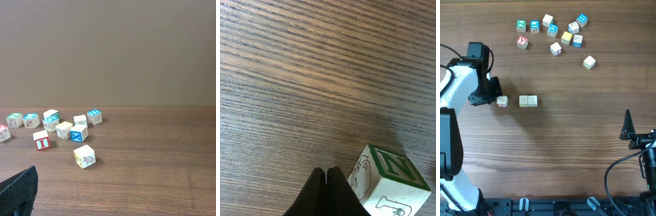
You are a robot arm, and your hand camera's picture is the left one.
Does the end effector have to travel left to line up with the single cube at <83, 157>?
yes

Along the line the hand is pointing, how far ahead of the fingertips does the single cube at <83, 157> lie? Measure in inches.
8.8

